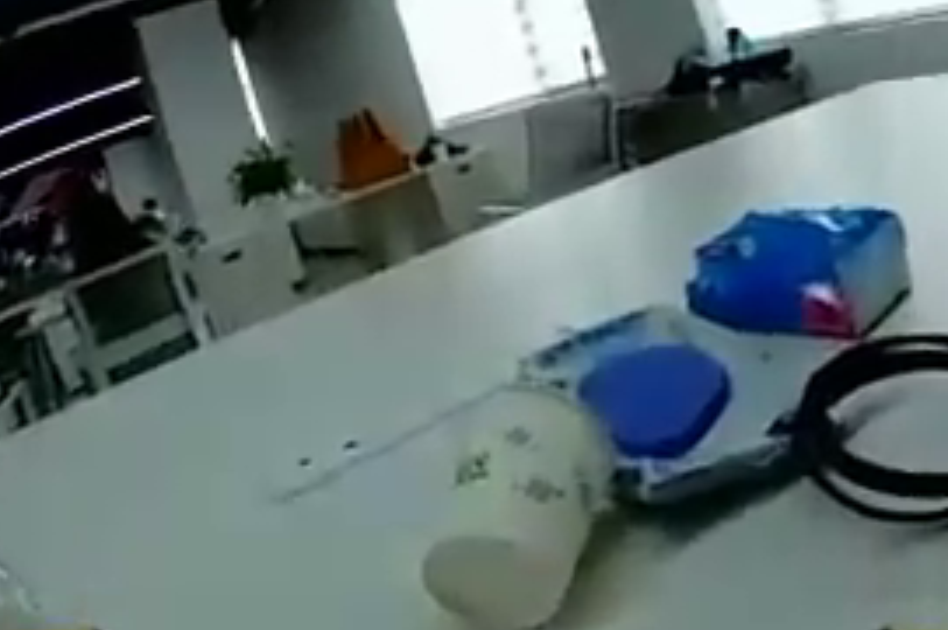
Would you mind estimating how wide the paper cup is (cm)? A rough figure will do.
6
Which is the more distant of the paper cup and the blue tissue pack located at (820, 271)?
blue tissue pack
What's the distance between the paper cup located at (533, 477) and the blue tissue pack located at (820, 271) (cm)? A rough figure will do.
26
